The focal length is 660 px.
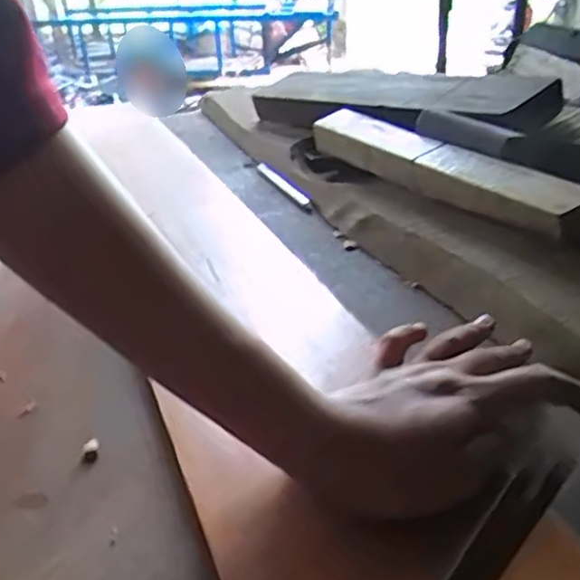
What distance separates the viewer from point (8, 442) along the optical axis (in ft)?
1.111

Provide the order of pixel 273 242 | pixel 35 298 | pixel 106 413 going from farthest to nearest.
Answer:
pixel 273 242 > pixel 35 298 > pixel 106 413

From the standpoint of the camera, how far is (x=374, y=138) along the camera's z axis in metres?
0.599

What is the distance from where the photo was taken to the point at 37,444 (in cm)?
33.6

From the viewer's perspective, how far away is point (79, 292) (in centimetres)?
26.1

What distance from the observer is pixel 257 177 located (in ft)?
2.274

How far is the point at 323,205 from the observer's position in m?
0.601

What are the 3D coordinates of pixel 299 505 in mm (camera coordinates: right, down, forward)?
(4, 87, 267)

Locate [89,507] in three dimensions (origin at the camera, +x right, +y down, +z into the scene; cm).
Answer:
(-8.9, 9.6, 29.4)

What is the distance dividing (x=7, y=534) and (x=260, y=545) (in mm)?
112

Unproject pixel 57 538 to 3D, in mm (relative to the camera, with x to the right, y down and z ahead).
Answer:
(-98, 105, 279)

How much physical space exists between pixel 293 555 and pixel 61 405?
6.85 inches

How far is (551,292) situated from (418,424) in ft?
0.536

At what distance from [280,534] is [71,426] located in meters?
0.142

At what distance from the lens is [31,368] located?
1.301ft

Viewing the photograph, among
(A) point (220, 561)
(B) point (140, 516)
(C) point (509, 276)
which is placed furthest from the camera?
(C) point (509, 276)

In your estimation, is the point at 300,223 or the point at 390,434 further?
the point at 300,223

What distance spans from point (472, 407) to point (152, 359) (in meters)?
0.133

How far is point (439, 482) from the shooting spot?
0.874 ft

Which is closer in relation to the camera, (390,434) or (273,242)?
(390,434)

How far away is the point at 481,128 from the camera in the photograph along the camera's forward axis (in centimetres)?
52.3

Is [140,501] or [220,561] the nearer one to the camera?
[220,561]
